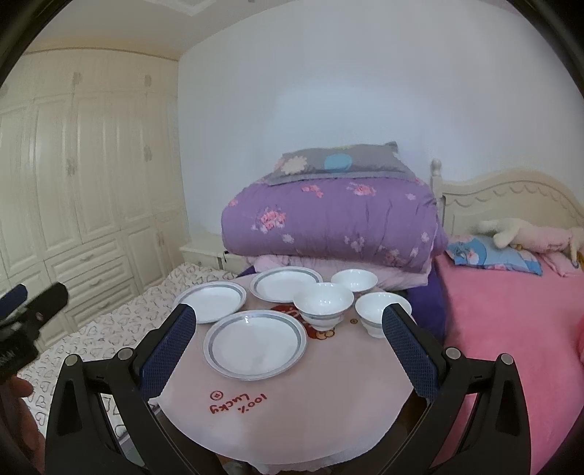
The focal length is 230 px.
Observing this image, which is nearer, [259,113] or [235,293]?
[235,293]

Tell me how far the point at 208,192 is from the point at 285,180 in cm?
106.9

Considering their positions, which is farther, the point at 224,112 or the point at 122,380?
the point at 224,112

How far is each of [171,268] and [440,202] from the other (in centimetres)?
219.5

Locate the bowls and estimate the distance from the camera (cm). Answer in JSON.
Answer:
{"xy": [323, 305], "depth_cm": 47.1}

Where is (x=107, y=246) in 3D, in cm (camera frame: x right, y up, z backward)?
(-141.0, -5.8, -133.6)

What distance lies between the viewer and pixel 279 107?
1.364m

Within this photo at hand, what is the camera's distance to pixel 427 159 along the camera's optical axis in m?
1.075

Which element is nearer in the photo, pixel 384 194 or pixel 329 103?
pixel 384 194

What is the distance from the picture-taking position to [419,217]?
0.688m

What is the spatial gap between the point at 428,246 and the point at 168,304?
1.395 metres

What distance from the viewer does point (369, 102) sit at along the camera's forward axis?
3.638 feet

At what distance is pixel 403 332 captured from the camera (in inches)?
3.34

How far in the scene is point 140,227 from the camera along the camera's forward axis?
1.612 metres

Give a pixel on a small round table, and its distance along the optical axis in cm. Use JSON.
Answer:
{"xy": [292, 413], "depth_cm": 25.2}

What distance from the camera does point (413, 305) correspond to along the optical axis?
683 mm

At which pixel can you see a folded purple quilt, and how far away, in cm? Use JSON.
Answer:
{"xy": [332, 223], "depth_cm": 80.4}

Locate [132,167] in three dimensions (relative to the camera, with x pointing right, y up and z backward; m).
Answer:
(-1.313, 0.603, -1.497)

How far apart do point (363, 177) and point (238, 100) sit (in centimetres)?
119.3

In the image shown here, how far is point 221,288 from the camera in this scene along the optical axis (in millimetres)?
599

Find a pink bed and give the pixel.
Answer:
(511, 322)
